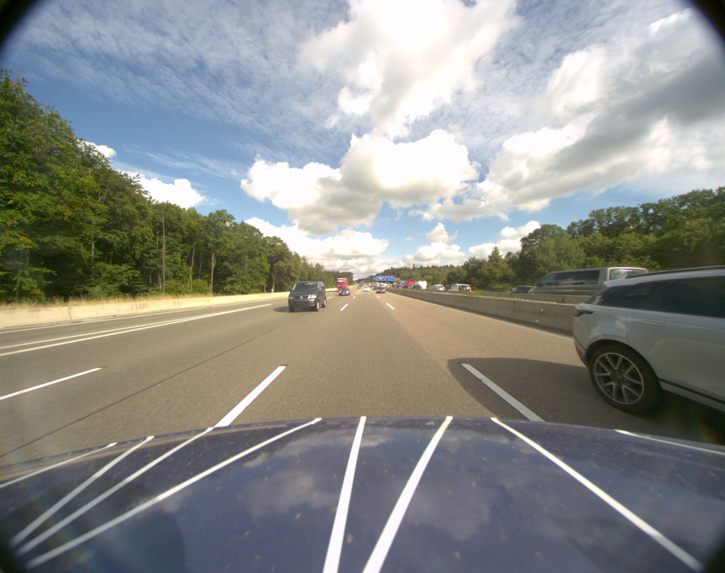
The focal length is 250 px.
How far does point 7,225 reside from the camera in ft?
92.0

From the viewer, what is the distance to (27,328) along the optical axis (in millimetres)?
11553

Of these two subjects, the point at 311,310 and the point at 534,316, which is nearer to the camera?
the point at 534,316

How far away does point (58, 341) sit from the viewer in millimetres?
8842

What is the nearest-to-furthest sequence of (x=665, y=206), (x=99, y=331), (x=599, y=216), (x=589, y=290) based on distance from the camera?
(x=589, y=290), (x=99, y=331), (x=665, y=206), (x=599, y=216)

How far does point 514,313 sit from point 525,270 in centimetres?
8246

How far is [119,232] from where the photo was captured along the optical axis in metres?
41.6

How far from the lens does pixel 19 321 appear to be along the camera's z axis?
11470 mm

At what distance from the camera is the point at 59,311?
12934 millimetres

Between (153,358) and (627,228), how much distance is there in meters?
108

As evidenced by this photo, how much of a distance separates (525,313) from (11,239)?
43113 mm

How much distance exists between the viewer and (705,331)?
8.42 ft

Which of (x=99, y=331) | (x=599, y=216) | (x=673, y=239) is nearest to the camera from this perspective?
(x=99, y=331)

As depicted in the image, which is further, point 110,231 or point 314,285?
point 110,231

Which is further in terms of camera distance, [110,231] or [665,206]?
[665,206]

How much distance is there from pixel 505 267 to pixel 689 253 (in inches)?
1298

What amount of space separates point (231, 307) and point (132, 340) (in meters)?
15.1

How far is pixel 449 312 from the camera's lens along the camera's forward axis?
593 inches

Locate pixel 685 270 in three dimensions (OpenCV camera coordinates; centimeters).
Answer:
(4678, -268, 3706)

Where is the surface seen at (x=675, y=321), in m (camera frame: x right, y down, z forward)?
(4.47, 0.45, 3.65)

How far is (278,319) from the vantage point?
1350cm

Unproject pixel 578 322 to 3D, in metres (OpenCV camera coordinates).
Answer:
(2.96, 0.45, 3.51)

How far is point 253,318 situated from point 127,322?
651cm
